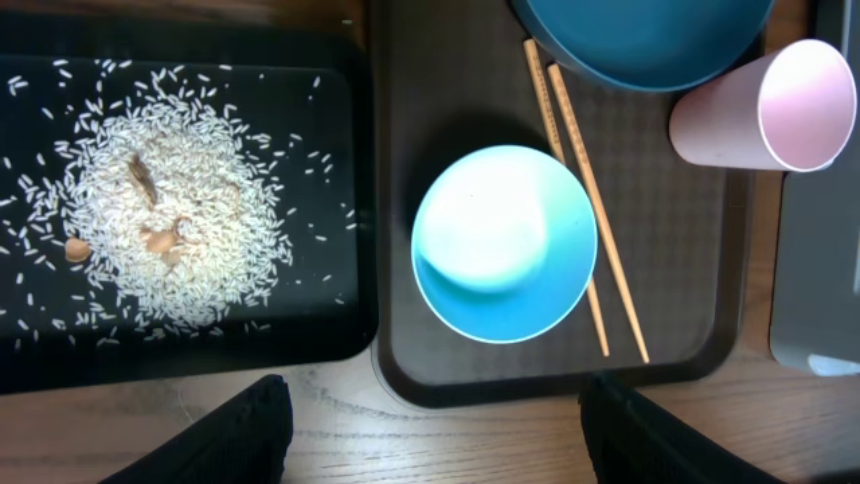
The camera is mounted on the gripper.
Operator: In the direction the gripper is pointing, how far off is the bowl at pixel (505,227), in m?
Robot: 0.212 metres from the fingertips.
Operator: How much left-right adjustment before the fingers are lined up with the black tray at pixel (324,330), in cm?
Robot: My estimate is 7.1 centimetres left.
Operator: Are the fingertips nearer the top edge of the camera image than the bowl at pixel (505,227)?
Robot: No.
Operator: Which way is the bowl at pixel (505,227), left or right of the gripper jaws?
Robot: Pretty sure it's right.
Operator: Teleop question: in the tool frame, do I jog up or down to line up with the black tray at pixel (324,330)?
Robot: It's down.
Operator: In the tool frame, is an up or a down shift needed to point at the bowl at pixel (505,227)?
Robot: It's down in the gripper's frame.
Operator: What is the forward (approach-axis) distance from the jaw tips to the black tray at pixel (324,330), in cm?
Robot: 16.4 centimetres ahead.
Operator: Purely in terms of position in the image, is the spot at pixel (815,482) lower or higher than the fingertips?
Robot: In the image, the spot at pixel (815,482) appears lower than the fingertips.
